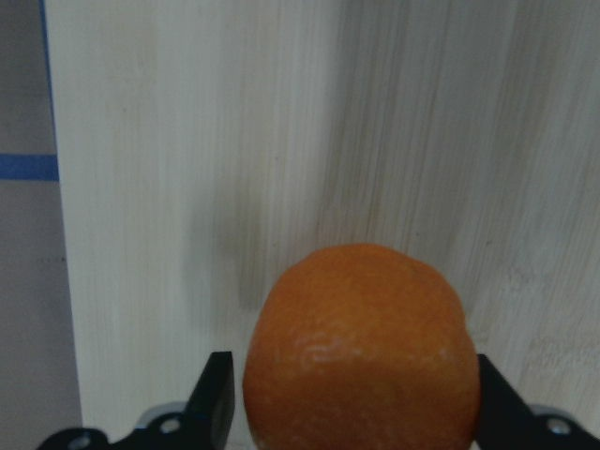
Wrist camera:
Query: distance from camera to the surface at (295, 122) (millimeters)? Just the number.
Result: 149
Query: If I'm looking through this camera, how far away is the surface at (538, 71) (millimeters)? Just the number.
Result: 146
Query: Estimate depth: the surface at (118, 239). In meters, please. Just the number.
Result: 0.161
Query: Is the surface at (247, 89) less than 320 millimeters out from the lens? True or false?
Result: true
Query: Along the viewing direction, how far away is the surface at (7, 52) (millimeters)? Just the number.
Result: 143
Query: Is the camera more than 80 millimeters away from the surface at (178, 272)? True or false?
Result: true
